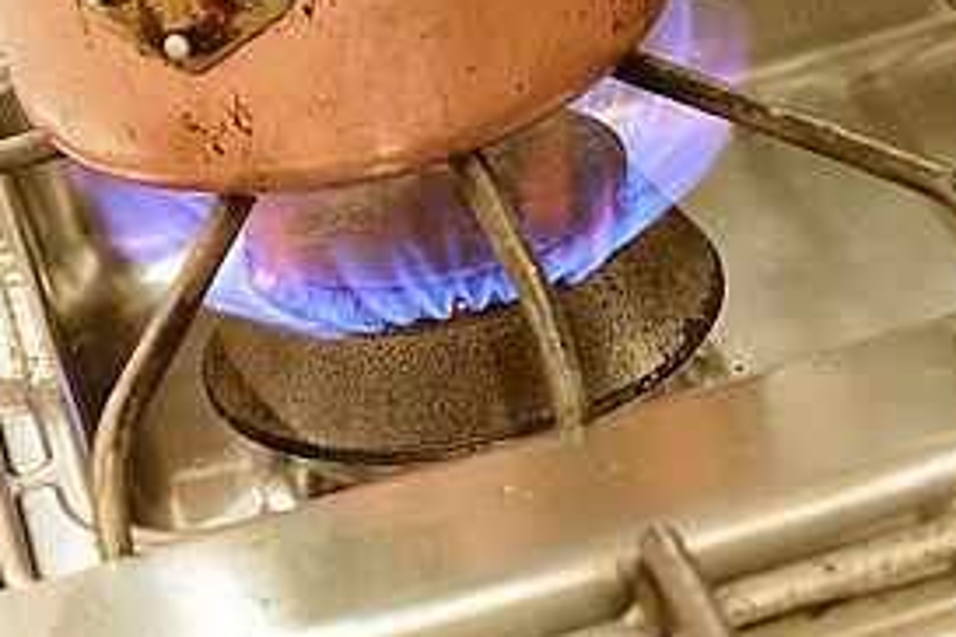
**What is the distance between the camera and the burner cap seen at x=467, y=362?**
Maybe 113.2 cm.

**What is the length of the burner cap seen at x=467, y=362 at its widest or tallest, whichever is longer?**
Probably 12.5 cm.

